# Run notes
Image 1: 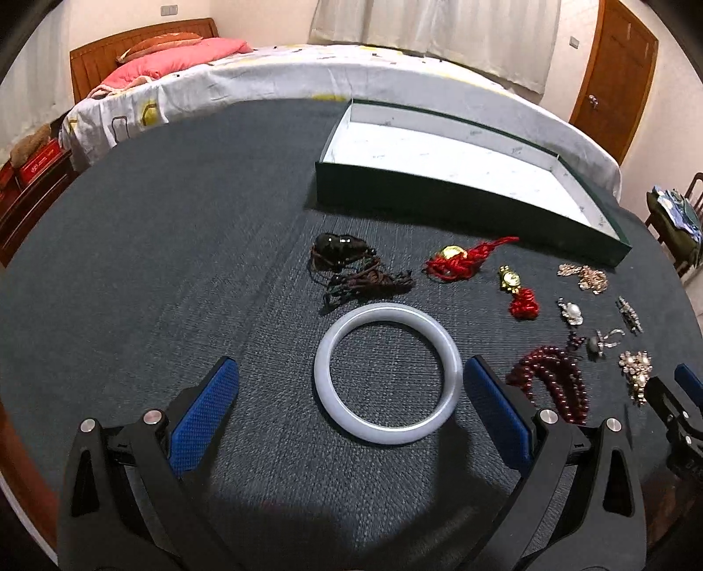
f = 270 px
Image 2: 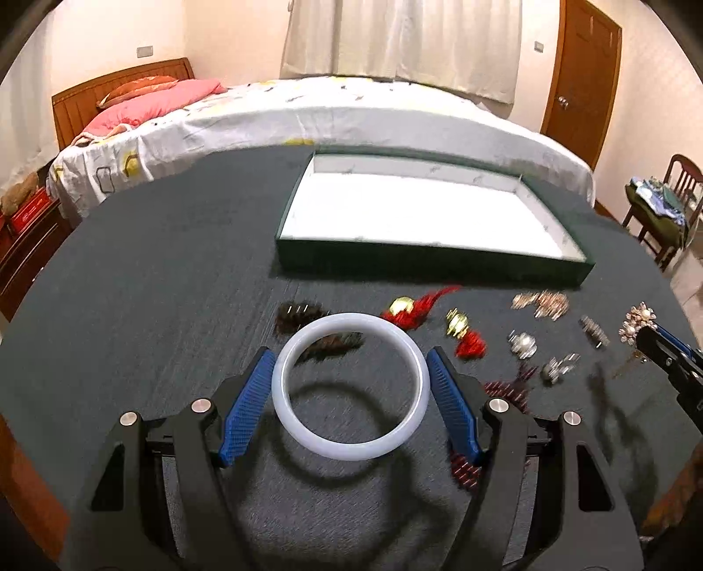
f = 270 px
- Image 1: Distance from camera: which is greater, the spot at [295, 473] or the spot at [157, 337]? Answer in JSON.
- {"estimate": "spot at [157, 337]"}
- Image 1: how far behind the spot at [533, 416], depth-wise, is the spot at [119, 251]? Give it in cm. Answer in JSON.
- {"estimate_cm": 8.8}
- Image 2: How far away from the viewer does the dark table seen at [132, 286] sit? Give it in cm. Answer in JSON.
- {"estimate_cm": 20.2}
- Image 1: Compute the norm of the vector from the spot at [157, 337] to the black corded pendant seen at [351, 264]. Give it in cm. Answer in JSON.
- {"estimate_cm": 12.1}
